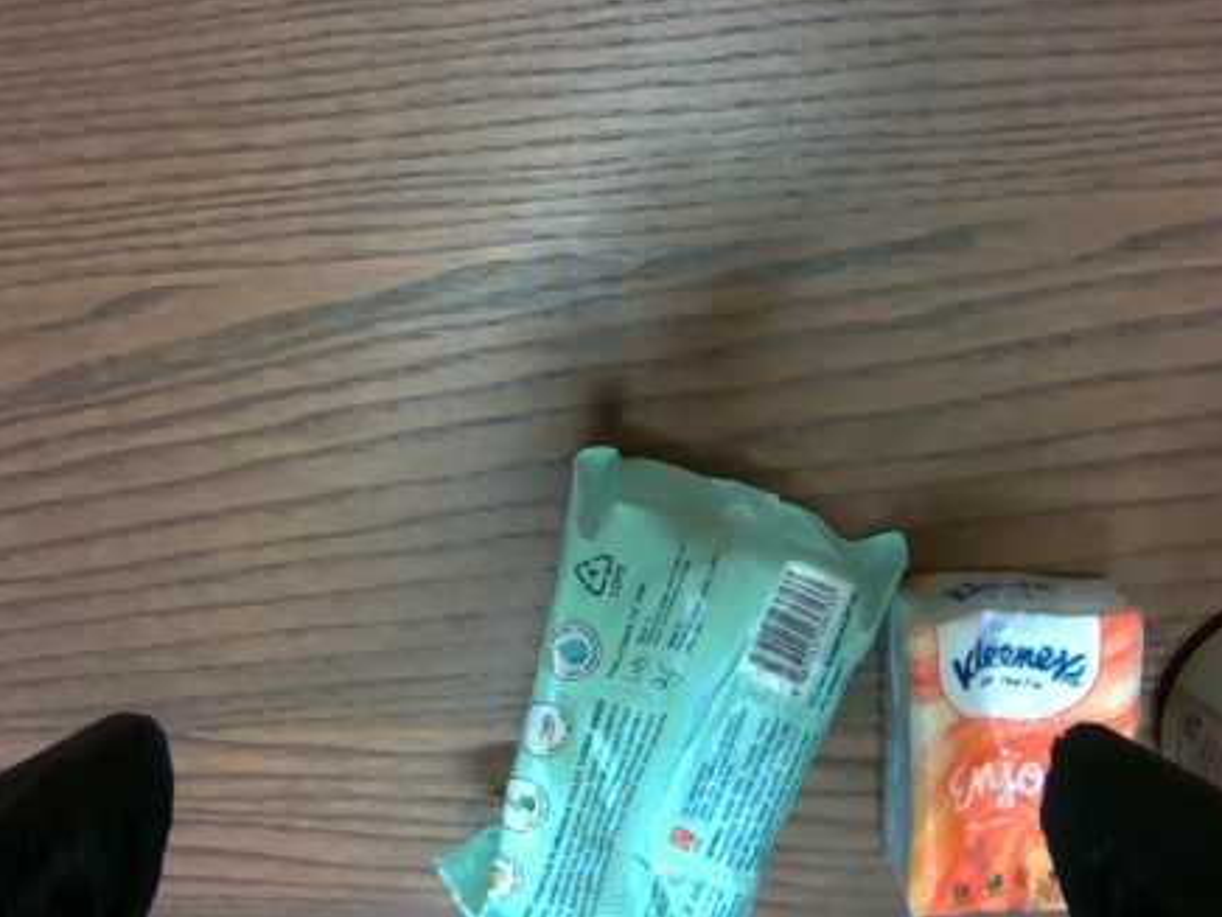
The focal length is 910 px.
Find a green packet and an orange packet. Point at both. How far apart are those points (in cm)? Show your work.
Green packet: at (718, 601), depth ≈ 20.4 cm
Orange packet: at (1018, 646), depth ≈ 19.5 cm
Offset in the image plane ≈ 6.4 cm
Depth offset = 20.4 - 19.5 = 0.9 cm
Straight-line distance = √(offset in the image plane² + depth offset²) = √(6.4² + 0.9²) = 6.5 cm
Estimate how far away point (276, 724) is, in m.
0.243
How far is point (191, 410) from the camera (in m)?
0.226
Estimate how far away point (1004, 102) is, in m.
0.194
